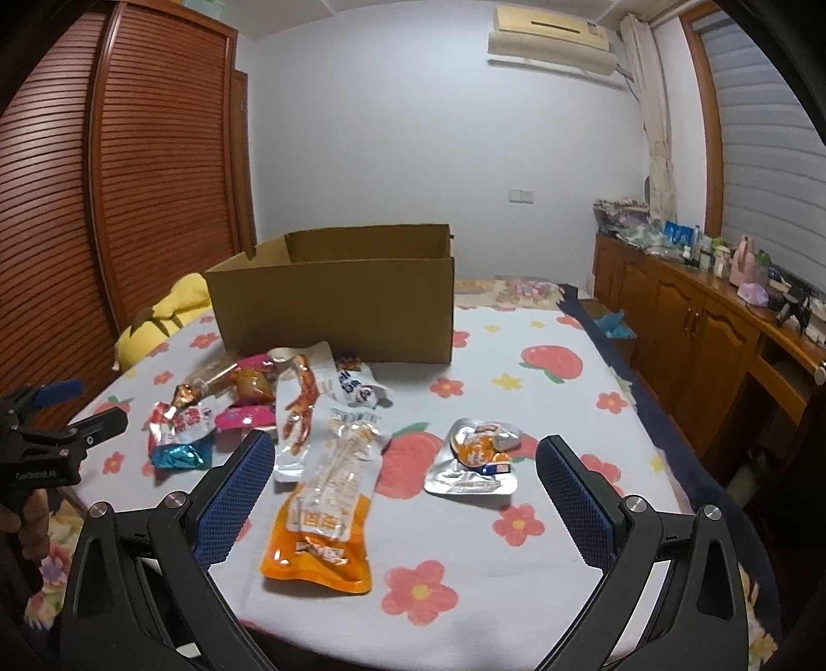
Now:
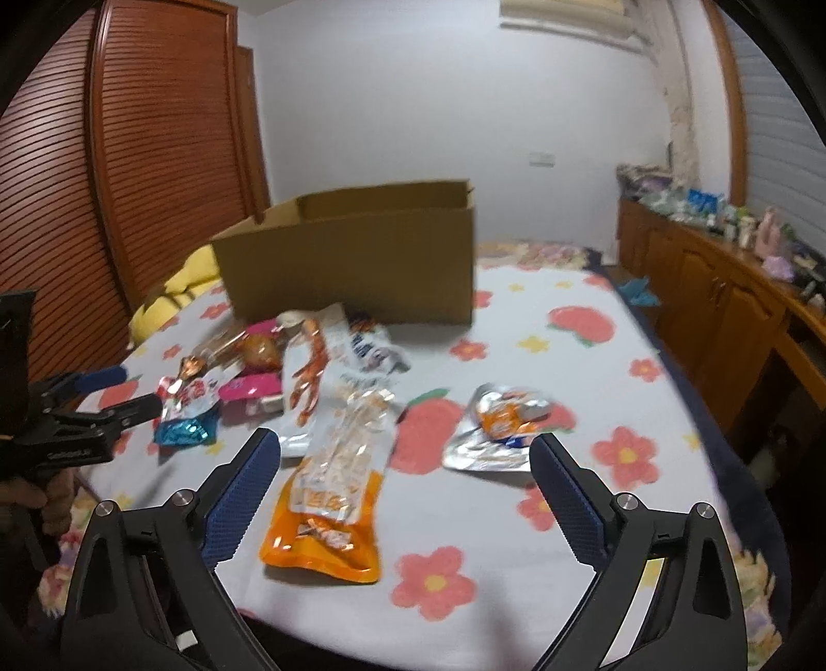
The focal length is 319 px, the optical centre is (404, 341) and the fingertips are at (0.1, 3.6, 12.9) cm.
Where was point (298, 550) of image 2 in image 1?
[296, 565]
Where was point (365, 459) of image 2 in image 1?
[354, 484]
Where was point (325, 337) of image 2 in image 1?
[314, 373]
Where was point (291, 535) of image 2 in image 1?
[290, 551]
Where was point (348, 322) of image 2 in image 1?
[334, 360]
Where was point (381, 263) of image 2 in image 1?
[367, 306]
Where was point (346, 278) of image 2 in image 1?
[333, 317]
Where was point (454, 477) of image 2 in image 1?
[434, 500]
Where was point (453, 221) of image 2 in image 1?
[434, 269]
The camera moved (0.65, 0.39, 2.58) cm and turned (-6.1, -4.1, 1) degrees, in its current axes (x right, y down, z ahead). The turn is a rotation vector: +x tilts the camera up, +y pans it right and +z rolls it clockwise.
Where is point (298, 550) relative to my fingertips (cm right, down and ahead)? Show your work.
Same point in image 1: (296, 565)
Lens distortion: too large to triangulate
Depth ~ 13.6 cm
Right of the camera ~ -5.7 cm
Down from the camera ~ 11.1 cm
Offset = (right, down, depth) - fingertips = (-5.7, 11.1, 13.6) - (0.1, 3.6, 12.9) = (-5.8, 7.5, 0.7) cm
Between the fingers? no
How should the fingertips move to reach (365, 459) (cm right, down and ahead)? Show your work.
Same point in image 1: (354, 484)
Lens distortion: too large to triangulate
Depth ~ 19.0 cm
Right of the camera ~ -2.5 cm
Down from the camera ~ 7.4 cm
Offset = (right, down, depth) - fingertips = (-2.5, 7.4, 19.0) - (0.1, 3.6, 12.9) = (-2.6, 3.8, 6.1) cm
Between the fingers? no
